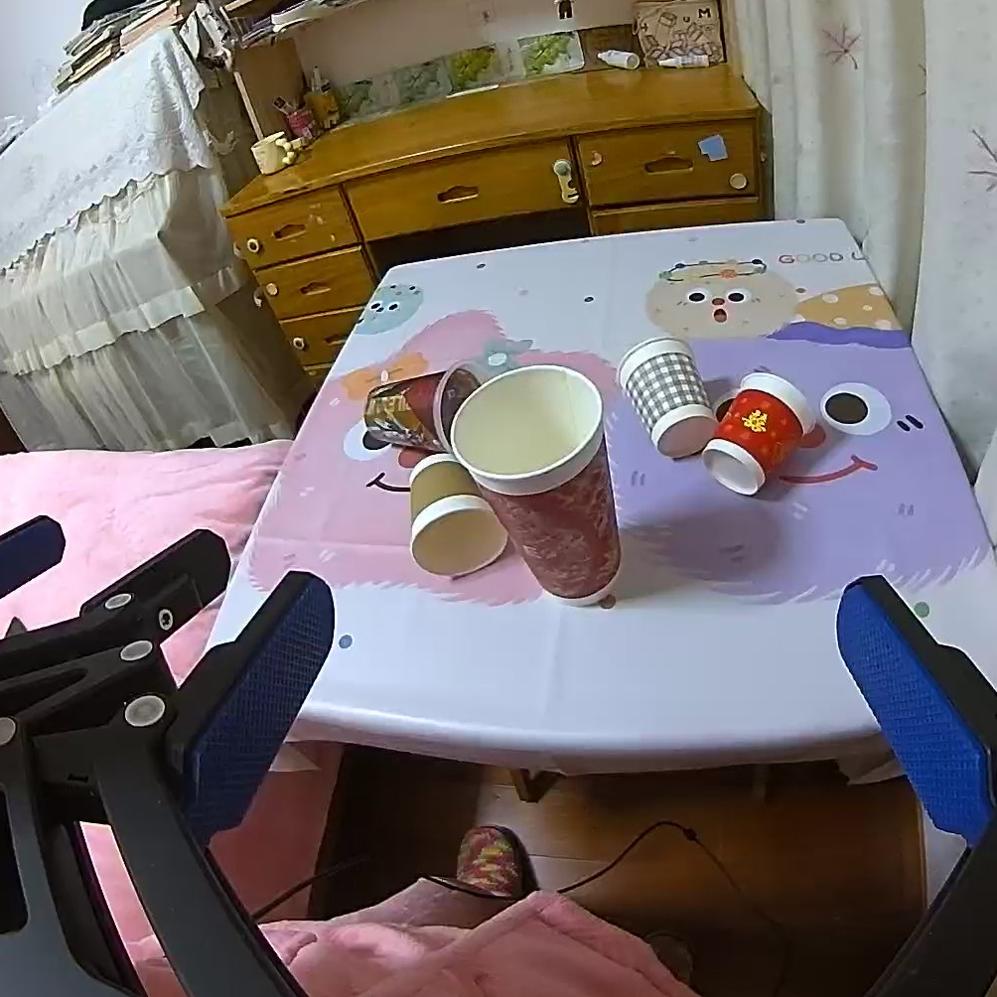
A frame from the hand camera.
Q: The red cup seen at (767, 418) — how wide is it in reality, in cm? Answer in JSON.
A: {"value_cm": 6.9}
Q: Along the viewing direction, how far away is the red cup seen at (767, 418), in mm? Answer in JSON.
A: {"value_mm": 538}
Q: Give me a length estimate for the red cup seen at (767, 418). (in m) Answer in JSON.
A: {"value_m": 0.114}
